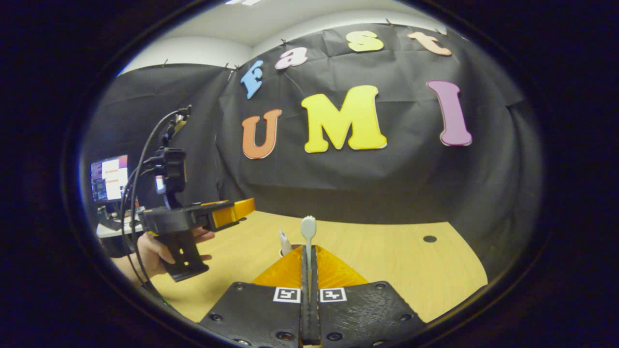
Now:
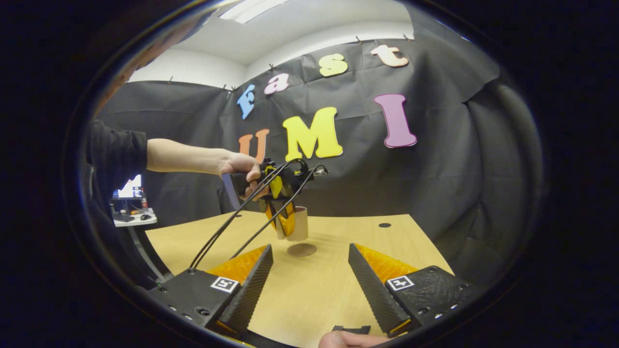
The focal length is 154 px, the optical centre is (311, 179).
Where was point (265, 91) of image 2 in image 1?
[276, 66]
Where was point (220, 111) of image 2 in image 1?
[221, 91]
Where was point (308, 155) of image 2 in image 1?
[338, 145]
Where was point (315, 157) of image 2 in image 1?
[347, 148]
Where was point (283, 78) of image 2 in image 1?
[299, 52]
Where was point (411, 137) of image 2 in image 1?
[467, 135]
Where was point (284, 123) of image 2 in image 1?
[303, 102]
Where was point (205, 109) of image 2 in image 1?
[203, 90]
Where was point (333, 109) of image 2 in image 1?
[373, 88]
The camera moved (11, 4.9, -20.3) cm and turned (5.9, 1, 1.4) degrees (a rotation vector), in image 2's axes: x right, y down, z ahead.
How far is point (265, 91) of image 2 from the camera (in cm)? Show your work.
Match in image 1: (276, 66)
Lens distortion: too large to triangulate
Depth ≈ 99.6 cm
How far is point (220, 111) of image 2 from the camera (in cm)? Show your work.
Match in image 1: (221, 91)
Lens distortion: too large to triangulate
Depth ≈ 120.4 cm
